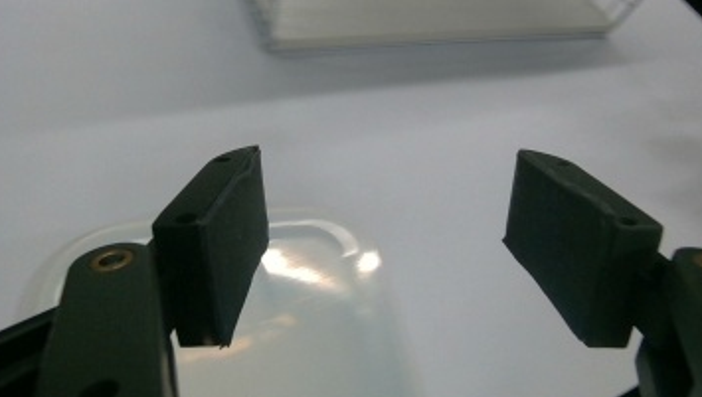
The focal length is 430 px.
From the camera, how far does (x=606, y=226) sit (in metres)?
0.076

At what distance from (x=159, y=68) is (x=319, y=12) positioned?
13.0cm

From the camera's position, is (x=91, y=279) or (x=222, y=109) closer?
(x=91, y=279)

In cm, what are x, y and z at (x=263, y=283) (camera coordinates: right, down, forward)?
(-4.5, 4.4, 22.7)

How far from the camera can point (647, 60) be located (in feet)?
1.569

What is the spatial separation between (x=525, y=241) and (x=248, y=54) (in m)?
0.263

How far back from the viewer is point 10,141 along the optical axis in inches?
9.03

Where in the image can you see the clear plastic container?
[319,338]

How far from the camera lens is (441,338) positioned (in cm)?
23.8

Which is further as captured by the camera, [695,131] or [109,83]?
[695,131]

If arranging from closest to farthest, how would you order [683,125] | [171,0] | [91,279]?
[91,279], [171,0], [683,125]

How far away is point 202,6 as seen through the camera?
0.320m

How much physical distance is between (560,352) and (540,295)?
35 mm

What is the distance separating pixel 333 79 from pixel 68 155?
17.7 centimetres

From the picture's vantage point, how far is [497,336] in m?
0.248

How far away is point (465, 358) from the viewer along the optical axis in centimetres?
23.6

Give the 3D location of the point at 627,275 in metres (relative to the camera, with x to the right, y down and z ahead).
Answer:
(0.051, 0.014, 0.077)

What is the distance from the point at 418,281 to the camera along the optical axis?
0.253m
